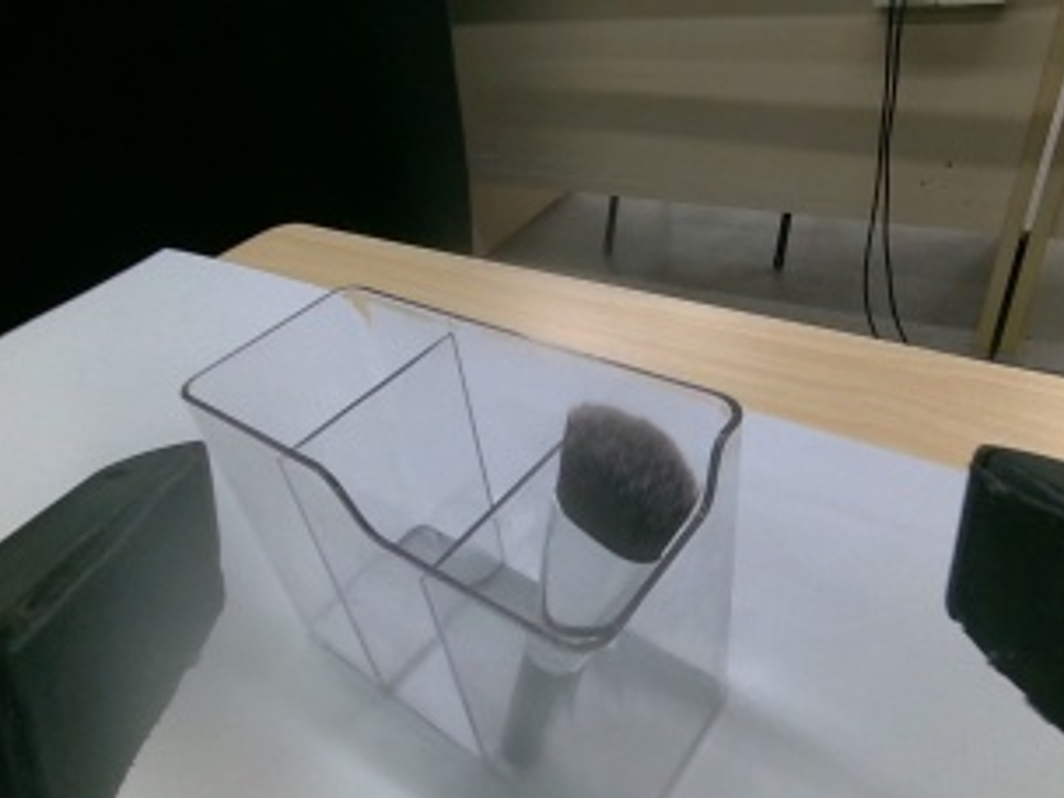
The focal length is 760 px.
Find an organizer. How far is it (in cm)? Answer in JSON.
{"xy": [383, 411], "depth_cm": 19.1}
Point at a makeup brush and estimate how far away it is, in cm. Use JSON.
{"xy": [624, 481], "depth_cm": 9.8}
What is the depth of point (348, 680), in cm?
23.4
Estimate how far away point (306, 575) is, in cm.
21.1
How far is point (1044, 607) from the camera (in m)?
0.07
